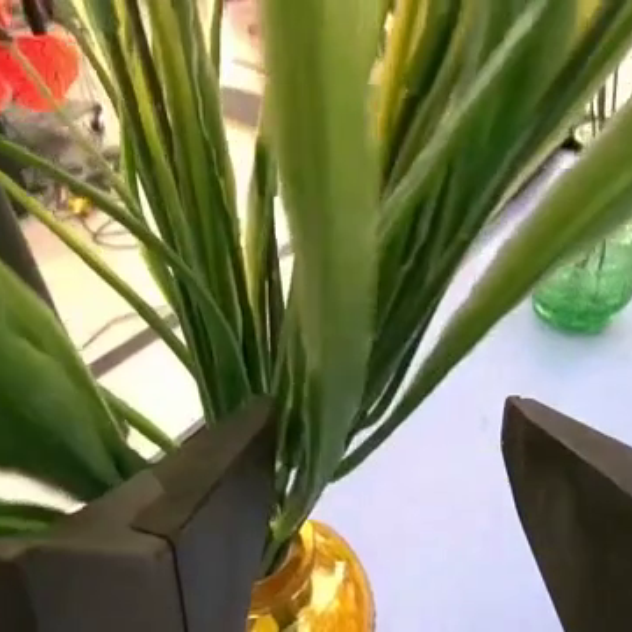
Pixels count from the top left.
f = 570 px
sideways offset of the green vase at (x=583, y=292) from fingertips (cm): right: 15.0
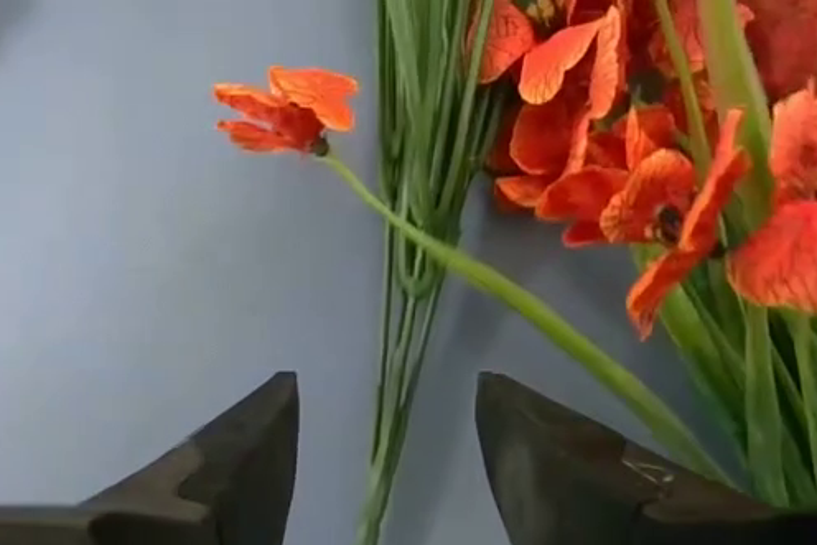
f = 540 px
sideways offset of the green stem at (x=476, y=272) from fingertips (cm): right: 2.0
